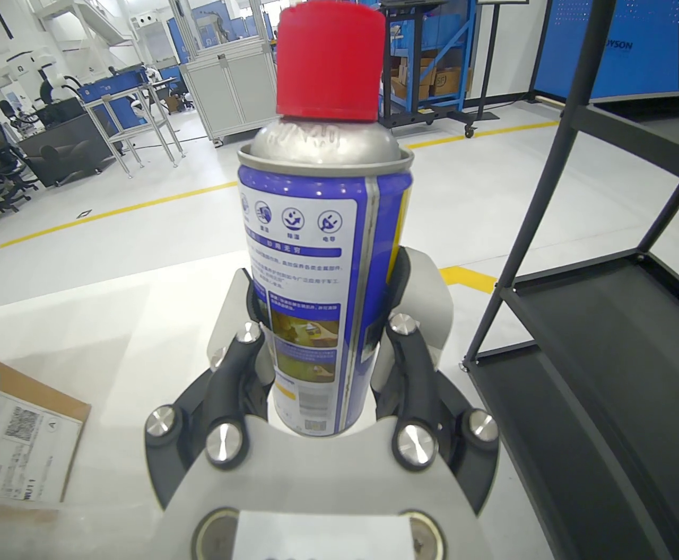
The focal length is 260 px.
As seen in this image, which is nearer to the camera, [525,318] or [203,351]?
[203,351]

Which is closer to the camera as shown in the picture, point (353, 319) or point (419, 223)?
point (353, 319)

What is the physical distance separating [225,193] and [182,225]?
1.493 ft

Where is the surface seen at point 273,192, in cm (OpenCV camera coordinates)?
(-1.6, -2.2, 7.1)

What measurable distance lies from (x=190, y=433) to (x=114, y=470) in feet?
0.834

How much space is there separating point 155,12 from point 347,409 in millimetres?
6534

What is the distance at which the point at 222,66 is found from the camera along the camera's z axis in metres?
2.888

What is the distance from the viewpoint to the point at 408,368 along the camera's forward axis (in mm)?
71

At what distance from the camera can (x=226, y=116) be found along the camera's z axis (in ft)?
10.452

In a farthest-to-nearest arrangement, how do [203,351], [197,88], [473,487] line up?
1. [197,88]
2. [203,351]
3. [473,487]

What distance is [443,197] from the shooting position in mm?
1547

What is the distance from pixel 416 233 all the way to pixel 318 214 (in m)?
1.391

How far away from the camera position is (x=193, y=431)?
68 mm

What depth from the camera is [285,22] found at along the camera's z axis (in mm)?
64

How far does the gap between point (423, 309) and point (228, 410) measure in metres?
0.066

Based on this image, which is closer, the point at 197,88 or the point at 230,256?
the point at 230,256

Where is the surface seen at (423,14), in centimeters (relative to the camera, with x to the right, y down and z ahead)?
(76.5, -203.3, 182.5)

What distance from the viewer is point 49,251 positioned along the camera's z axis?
193.0cm

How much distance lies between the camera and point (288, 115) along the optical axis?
0.076 meters

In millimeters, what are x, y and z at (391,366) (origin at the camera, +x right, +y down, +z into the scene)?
(21, 32, 83)

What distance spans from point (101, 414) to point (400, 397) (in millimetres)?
337

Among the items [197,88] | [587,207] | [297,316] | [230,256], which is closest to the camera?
[297,316]

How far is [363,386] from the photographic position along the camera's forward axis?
4.94 inches
